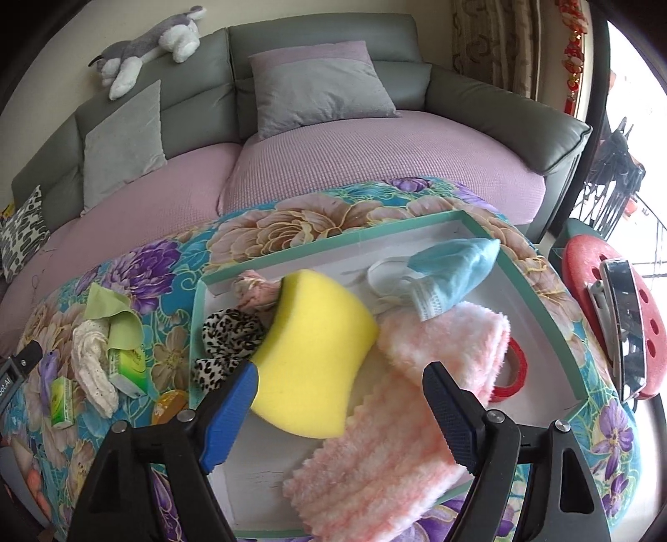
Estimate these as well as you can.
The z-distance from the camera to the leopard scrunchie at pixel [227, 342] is 19.1 cm.
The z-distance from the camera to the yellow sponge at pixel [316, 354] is 15.0 cm.
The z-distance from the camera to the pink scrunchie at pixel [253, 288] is 18.0 cm.
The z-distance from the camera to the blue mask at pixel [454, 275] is 13.9 cm.
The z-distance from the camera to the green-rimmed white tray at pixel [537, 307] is 17.3 cm.
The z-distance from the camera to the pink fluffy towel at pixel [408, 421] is 15.3 cm.
